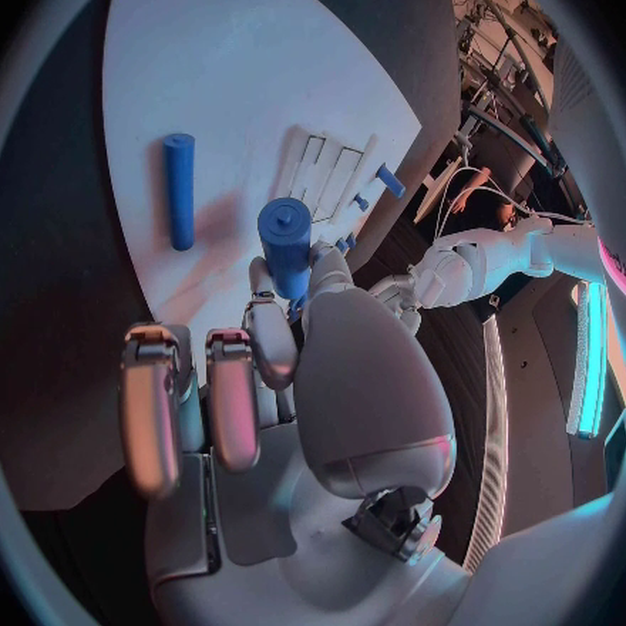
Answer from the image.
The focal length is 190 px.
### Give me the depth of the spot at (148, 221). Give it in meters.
It's roughly 0.074m from the lens.

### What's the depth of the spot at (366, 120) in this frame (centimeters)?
14.3cm, roughly.

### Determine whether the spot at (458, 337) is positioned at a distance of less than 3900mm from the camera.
Yes

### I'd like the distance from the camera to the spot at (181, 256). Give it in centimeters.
Estimated at 10.7cm.

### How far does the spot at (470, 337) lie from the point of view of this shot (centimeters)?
Approximately 199.4cm.

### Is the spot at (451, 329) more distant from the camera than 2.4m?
No

